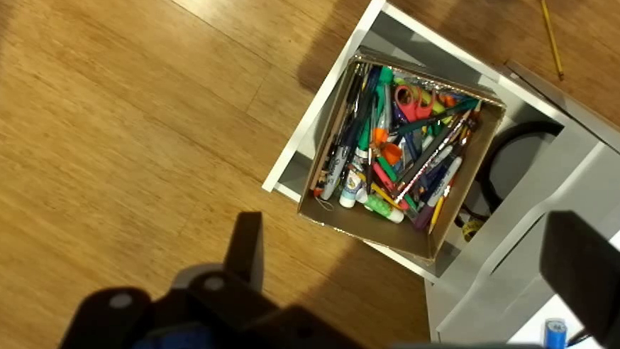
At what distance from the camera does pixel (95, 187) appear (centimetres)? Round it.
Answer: 143
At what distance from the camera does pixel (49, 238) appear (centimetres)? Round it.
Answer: 152
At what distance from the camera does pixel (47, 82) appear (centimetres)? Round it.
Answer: 135
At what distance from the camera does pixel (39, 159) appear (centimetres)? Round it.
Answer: 143
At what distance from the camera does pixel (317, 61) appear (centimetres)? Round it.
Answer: 123
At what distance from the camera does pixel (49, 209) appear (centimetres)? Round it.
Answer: 148
